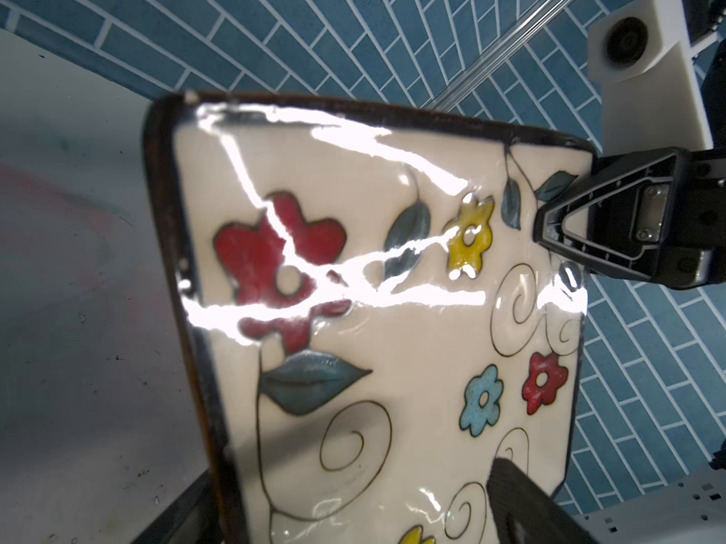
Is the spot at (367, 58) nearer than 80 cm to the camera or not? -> Yes.
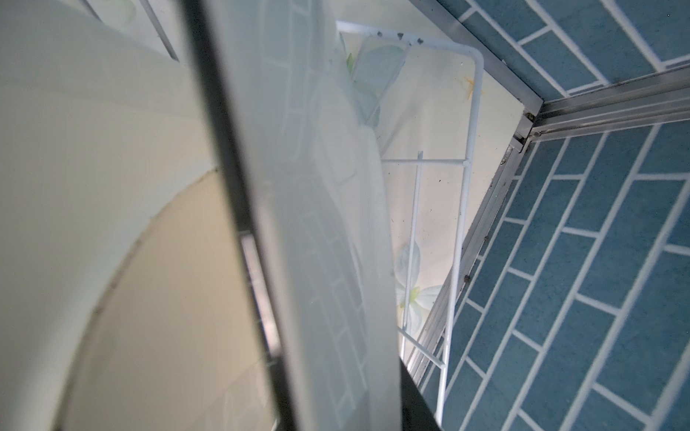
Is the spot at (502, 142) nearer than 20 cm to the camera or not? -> No.
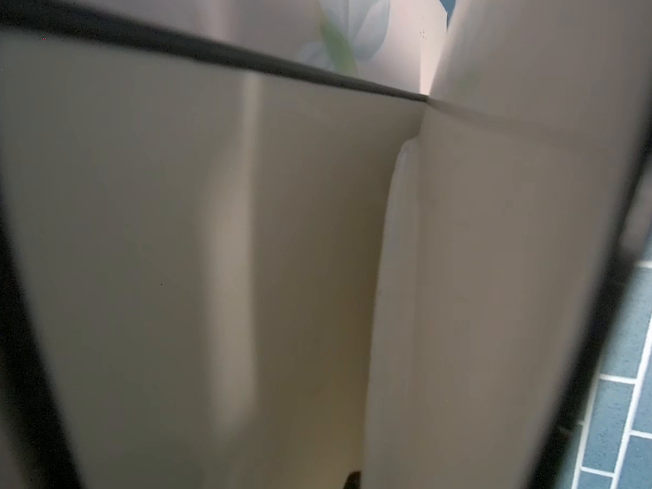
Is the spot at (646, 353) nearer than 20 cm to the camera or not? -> No.
